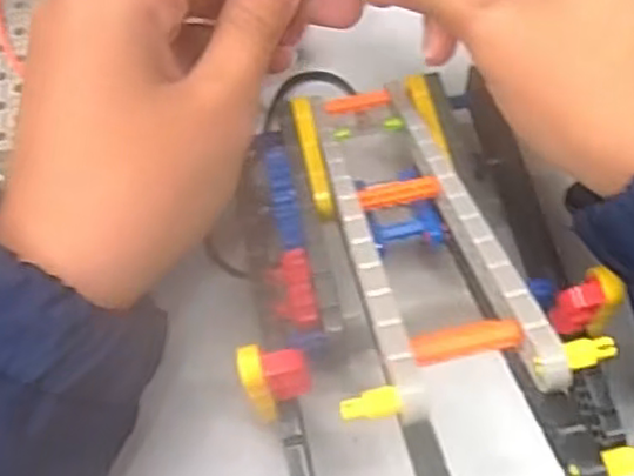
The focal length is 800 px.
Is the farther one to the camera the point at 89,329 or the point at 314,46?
the point at 314,46

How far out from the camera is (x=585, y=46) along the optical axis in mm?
205

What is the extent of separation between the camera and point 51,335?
0.198m

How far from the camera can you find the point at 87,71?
8.16 inches

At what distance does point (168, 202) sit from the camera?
0.698ft

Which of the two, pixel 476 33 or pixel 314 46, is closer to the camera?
pixel 476 33

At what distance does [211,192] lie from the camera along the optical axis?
22.1cm

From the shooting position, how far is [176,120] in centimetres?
21.3

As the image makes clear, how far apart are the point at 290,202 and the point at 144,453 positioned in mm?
95

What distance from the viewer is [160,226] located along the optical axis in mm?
213

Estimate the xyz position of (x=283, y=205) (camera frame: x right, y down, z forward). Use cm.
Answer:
(-1.1, -1.1, 26.8)

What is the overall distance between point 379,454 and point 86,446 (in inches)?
3.67

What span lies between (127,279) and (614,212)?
0.423 feet

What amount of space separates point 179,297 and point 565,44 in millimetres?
163

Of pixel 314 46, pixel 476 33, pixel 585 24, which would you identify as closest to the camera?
pixel 585 24

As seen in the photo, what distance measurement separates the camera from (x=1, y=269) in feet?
0.638

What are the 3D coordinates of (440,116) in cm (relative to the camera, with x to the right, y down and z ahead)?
(4.6, -4.5, 29.3)

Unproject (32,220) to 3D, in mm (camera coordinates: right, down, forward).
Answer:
(-69, -5, 204)

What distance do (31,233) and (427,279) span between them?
0.416 ft

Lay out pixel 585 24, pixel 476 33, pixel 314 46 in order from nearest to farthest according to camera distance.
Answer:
1. pixel 585 24
2. pixel 476 33
3. pixel 314 46

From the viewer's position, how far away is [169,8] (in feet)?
0.714

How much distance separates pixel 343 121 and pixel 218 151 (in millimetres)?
115
